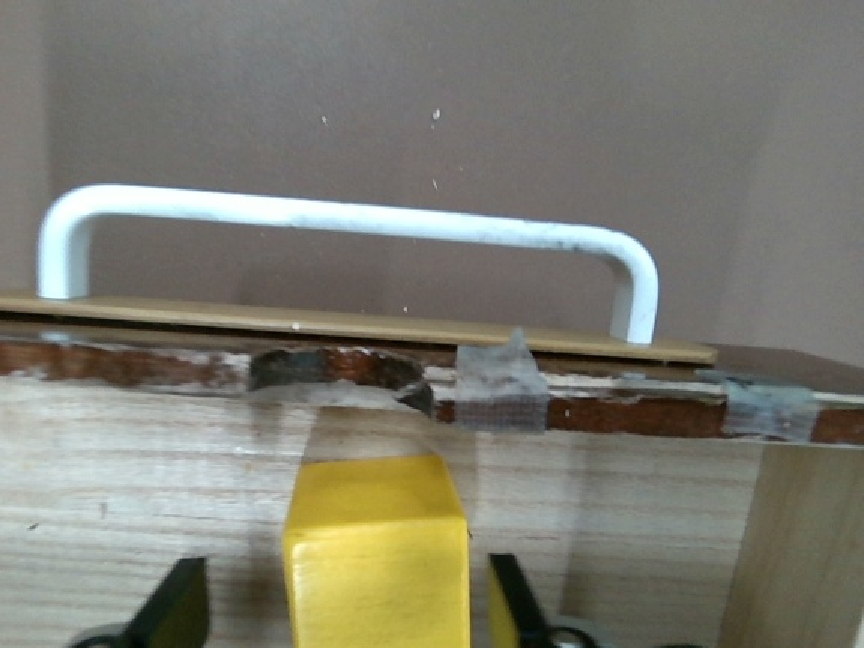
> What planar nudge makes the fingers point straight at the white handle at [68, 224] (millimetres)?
left by 71 millimeters and up by 96 millimeters
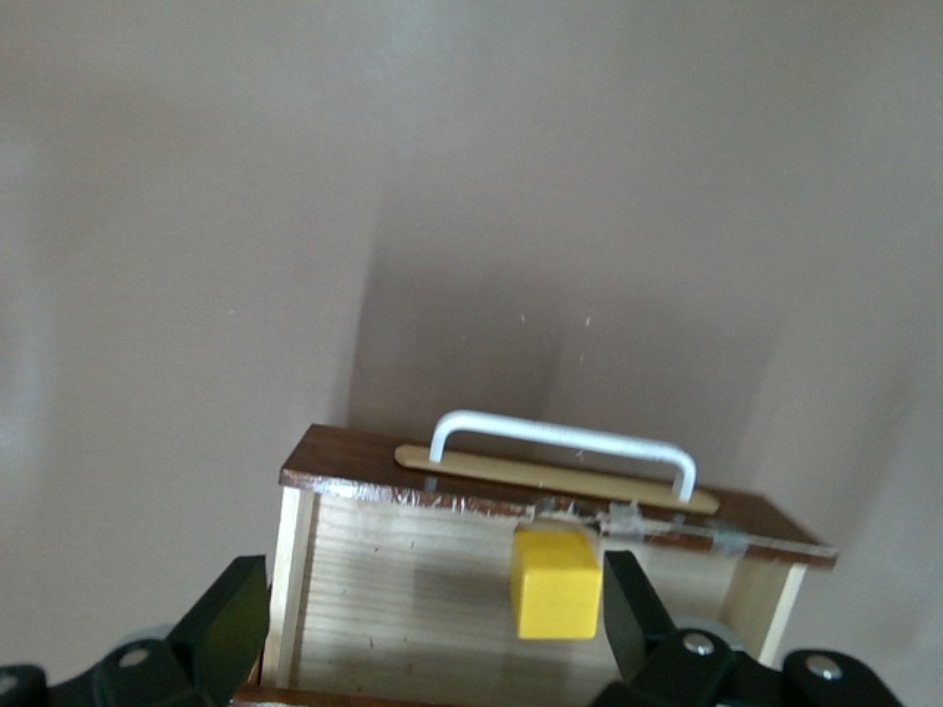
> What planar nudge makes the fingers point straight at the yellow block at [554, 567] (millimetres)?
right by 60 millimeters and down by 88 millimeters
